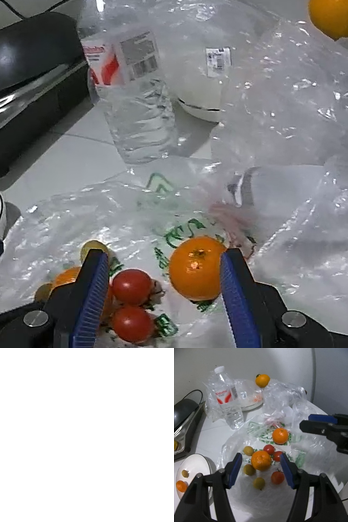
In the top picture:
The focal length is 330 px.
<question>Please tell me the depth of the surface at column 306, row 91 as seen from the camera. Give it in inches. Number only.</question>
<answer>7.1</answer>
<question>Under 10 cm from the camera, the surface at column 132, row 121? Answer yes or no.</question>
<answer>No.</answer>
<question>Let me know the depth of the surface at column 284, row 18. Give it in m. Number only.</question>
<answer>0.506</answer>
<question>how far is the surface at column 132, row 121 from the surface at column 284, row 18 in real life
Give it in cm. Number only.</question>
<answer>37.6</answer>
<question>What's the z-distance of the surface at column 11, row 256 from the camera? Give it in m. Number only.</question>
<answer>0.243</answer>
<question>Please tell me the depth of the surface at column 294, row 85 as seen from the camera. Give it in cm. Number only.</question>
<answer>18.9</answer>
